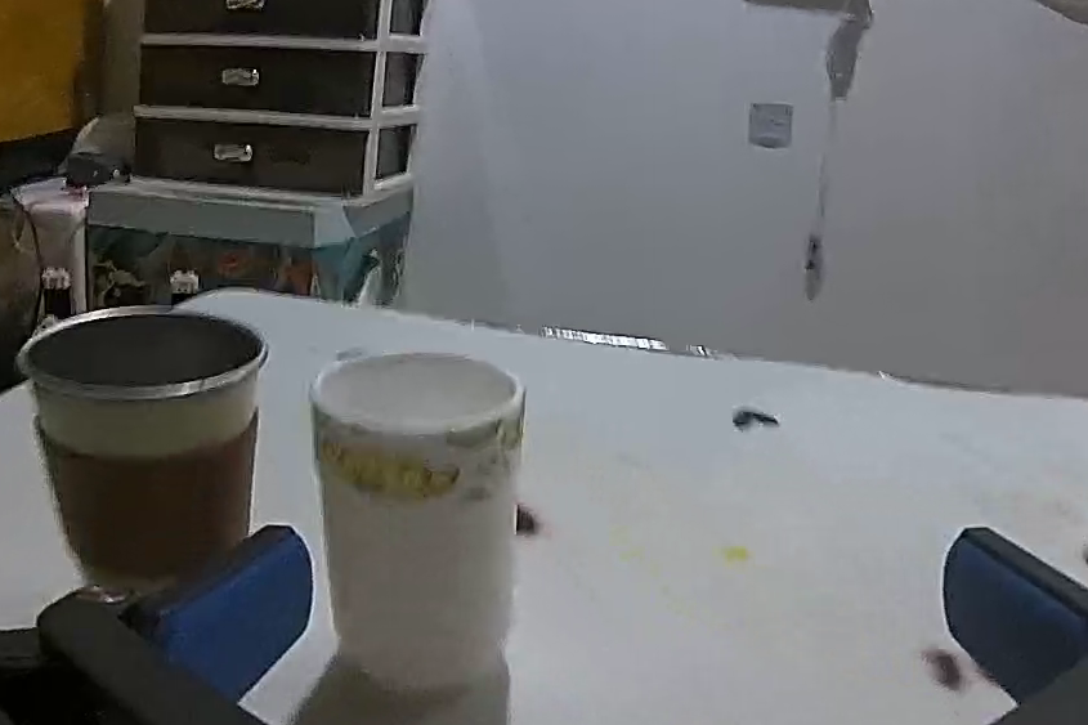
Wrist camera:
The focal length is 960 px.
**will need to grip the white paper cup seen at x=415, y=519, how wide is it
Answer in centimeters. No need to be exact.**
6 centimeters

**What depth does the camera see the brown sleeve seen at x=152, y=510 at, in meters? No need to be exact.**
0.25 meters

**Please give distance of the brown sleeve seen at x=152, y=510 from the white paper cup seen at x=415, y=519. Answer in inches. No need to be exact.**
3 inches

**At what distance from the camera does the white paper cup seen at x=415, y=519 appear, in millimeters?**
254 millimeters

